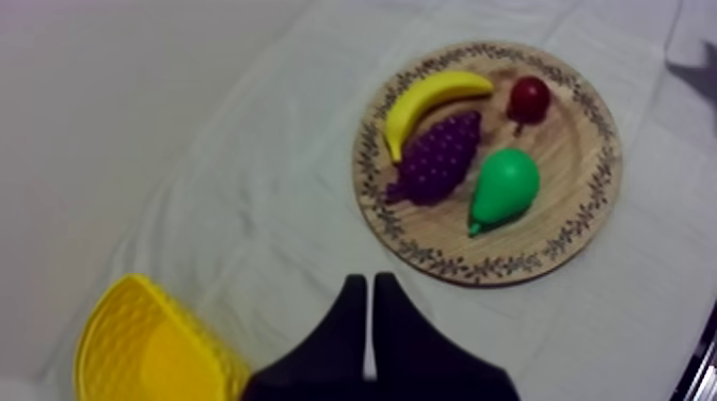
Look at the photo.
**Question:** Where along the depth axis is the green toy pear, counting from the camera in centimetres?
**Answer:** 39.5

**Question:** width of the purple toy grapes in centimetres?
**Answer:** 7.3

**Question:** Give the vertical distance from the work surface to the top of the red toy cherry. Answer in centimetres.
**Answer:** 4.5

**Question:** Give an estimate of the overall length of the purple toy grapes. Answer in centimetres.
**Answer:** 11.2

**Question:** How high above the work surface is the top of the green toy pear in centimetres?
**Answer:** 6.0

